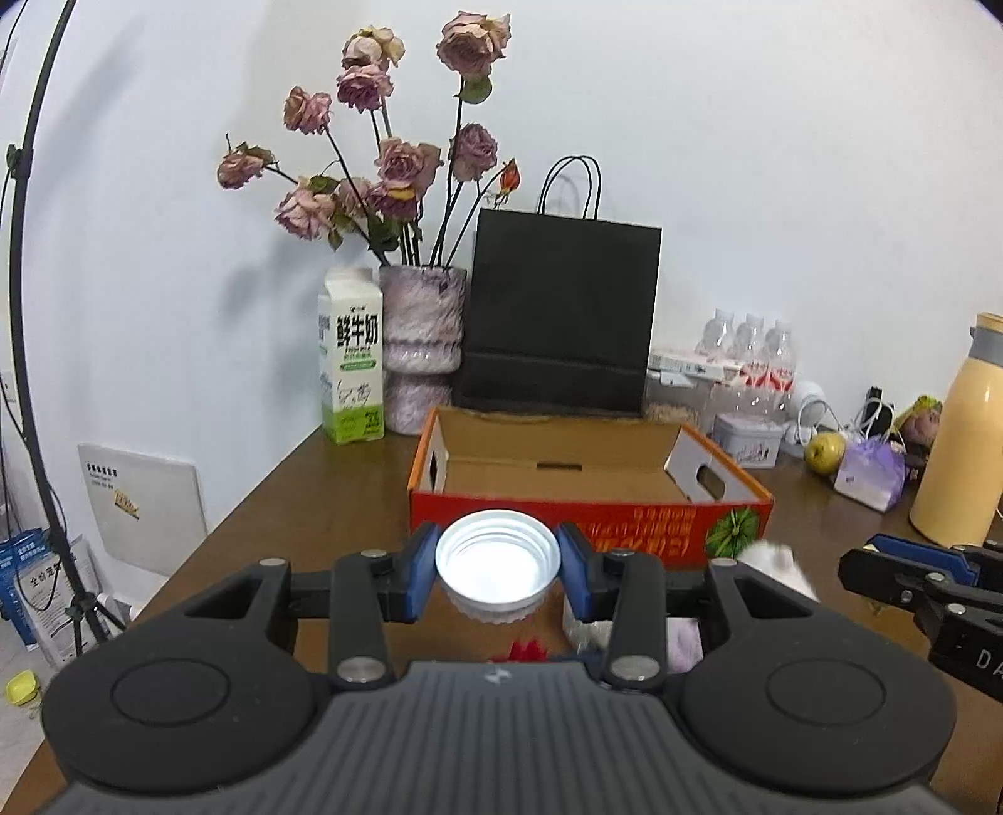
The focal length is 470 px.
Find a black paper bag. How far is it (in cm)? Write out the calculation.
Position in the image: (562, 293)
Endpoints: (467, 306), (651, 328)
Apparent span = √((651 - 467)² + (328 - 306)²) = 185 px
True span ≈ 25.1 cm
Depth = focal length · true span / apparent span = 470 · 25.1 / 185 = 63.8 cm
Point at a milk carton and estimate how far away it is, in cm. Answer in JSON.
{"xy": [350, 304], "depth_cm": 56.4}
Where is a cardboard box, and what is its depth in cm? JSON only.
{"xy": [590, 488], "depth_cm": 54.4}
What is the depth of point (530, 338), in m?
0.63
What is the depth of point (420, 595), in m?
0.11
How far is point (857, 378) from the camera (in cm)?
73.1
